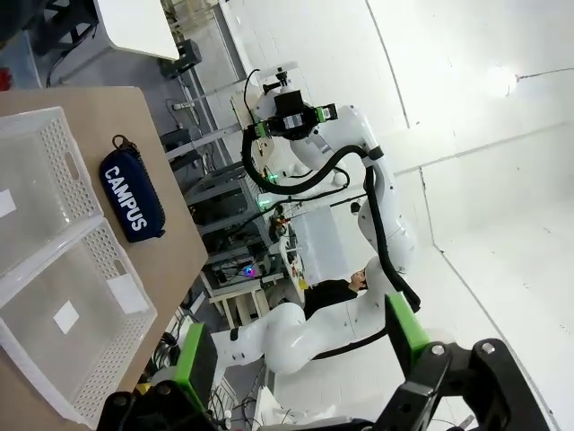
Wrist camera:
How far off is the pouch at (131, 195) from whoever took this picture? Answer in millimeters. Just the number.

619

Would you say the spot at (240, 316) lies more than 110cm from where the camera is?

Yes.

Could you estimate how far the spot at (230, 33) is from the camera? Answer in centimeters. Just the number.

287.2

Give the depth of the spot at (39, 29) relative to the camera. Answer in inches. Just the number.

47.0

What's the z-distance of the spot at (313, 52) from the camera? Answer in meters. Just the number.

3.264

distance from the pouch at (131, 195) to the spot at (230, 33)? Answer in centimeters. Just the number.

291.6

